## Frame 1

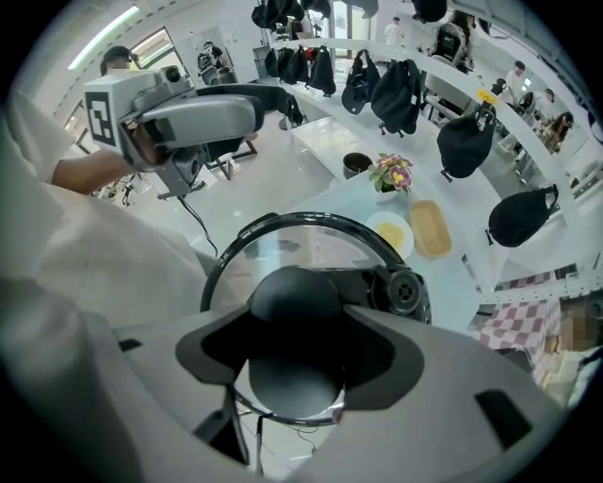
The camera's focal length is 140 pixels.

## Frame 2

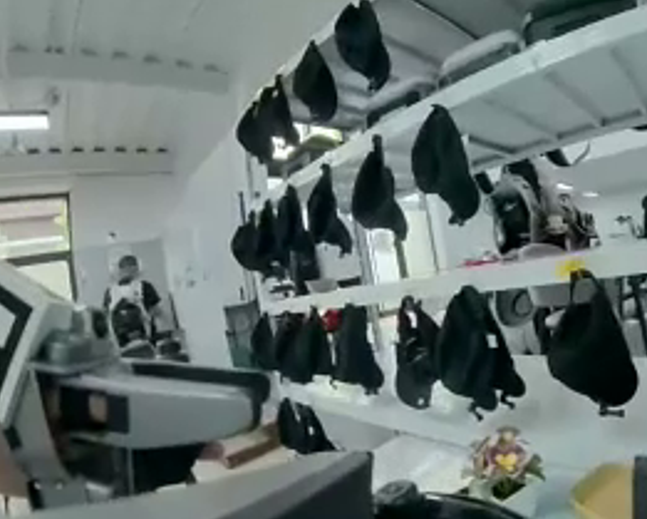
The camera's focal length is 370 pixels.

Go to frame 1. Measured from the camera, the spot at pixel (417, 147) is 0.494 m away.
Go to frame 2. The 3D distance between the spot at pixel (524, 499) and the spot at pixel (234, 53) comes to 3.361 m.
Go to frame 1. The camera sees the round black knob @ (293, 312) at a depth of 0.094 m.
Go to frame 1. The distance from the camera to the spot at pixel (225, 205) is 1.326 m.
